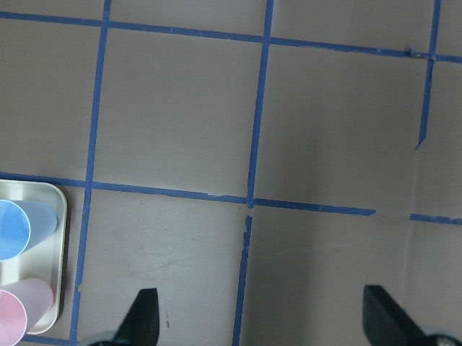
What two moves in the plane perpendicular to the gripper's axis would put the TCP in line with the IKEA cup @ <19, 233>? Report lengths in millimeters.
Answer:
left 320 millimetres / down 64 millimetres
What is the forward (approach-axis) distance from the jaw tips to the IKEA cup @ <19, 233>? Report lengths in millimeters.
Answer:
310 millimetres
